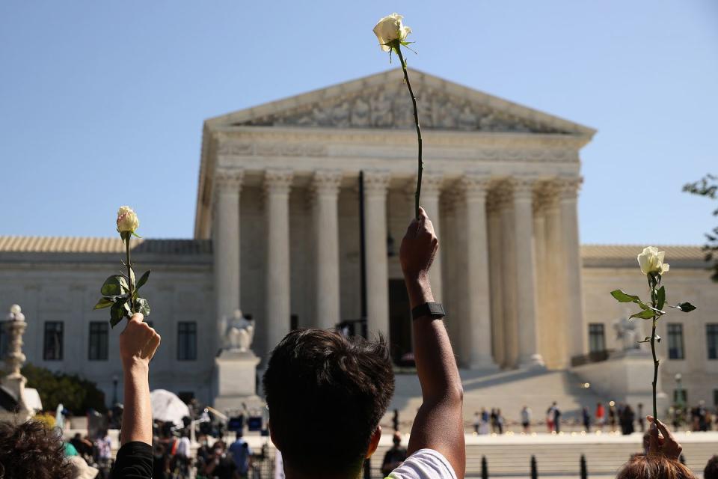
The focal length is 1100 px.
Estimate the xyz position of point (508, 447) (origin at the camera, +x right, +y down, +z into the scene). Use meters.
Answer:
(5.25, 7.29, 38.56)

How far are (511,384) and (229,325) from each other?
1549cm

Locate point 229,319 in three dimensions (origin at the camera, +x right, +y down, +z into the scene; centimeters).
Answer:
(-678, 423, 5794)

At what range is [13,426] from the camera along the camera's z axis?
424cm

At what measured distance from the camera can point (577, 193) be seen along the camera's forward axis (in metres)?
65.5

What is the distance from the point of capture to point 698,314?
74312 mm

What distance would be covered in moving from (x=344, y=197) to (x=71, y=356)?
19.5 metres

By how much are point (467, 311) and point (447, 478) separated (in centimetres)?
6251

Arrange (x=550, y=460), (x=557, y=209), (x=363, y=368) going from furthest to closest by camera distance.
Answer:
1. (x=557, y=209)
2. (x=550, y=460)
3. (x=363, y=368)

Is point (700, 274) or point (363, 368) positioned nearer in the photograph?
point (363, 368)

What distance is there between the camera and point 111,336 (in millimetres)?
67250

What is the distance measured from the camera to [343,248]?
69.6 meters

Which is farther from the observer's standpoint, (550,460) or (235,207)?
(235,207)

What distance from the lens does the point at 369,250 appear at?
63.0m

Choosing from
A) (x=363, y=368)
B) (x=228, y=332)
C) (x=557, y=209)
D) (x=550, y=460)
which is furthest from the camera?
(x=557, y=209)

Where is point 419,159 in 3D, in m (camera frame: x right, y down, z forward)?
(0.24, -0.32, 4.33)

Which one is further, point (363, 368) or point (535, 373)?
point (535, 373)

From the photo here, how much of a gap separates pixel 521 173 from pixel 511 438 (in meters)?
25.2

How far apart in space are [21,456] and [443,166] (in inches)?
2417

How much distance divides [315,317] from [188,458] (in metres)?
34.4

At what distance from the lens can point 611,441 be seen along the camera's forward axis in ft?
131

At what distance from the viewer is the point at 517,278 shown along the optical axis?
64.9m

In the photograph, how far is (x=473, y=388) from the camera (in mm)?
58938
